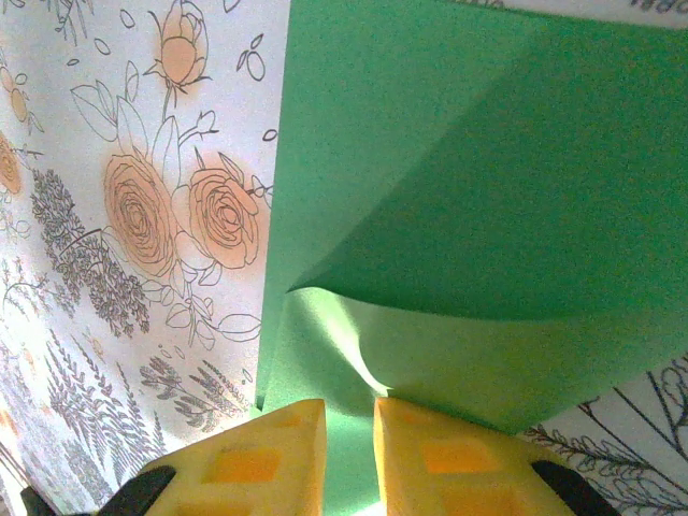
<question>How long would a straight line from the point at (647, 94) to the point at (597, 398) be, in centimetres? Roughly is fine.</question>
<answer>4 centimetres.</answer>
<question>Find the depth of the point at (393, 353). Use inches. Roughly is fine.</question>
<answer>3 inches.</answer>
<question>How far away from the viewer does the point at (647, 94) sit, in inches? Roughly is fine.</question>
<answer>2 inches.</answer>
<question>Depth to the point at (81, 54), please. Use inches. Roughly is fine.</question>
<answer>5 inches.</answer>
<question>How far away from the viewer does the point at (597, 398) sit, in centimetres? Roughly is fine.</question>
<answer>6 centimetres.</answer>
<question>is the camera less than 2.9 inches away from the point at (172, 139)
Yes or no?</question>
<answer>No.</answer>
